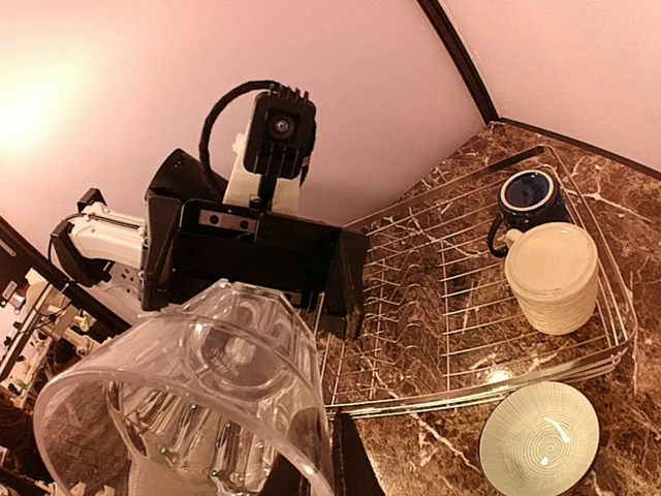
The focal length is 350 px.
Q: Need the farther of the dark blue mug at (527,197) and the spot at (136,412) from the camera.
A: dark blue mug at (527,197)
Q: Estimate depth: the spot at (614,160). [metres] No need to be exact. Leave out the unit.
A: 0.42
Q: What distance is the spot at (448,199) from the camera at in metres? No need to be exact. Leave out the unit.
A: 0.64
Q: Please tell me the depth of the spot at (513,89) as seen from the camera. [metres] No need to be exact. Leave out the unit.
A: 0.60
